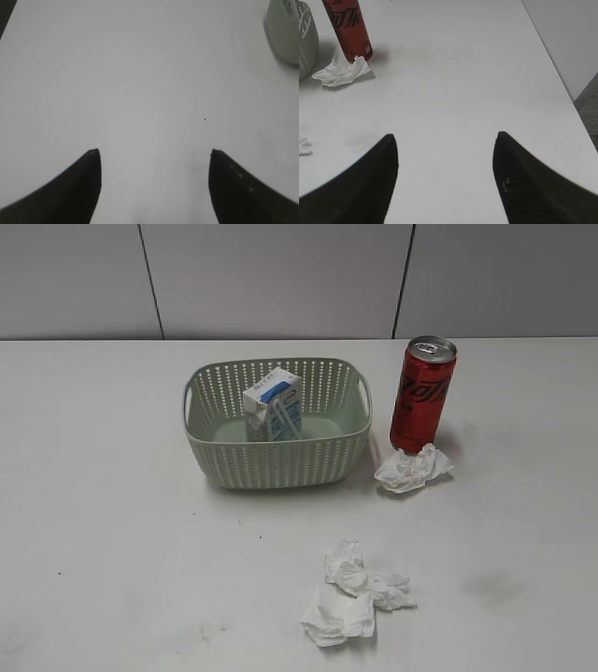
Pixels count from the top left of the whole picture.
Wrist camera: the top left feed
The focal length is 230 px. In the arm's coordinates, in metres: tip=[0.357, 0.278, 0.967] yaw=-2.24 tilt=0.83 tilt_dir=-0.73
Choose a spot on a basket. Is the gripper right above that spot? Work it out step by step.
Basket: pixel (285, 33)
Spot straight below the gripper: (141, 200)
Error right in the image: about 0.219 m
Error up in the image: about 0.246 m
Image right, in the arm's axes = (cos(yaw), sin(yaw)) = (cos(-2.24), sin(-2.24)) = (-0.620, -0.784)
Image up, in the arm's axes = (-sin(yaw), cos(yaw)) = (0.784, -0.620)
Move = error right * image right + error up * image up = 0.219 * (-0.620, -0.784) + 0.246 * (0.784, -0.620) = (0.057, -0.324) m
Goal = tip + move = (0.357, 0.278) + (0.057, -0.324) = (0.414, -0.046) m
Length of the move = sqrt(0.057^2 + (-0.324)^2) = 0.329 m
Lined up (within 0.02 m)? 0.329 >= 0.02, so no
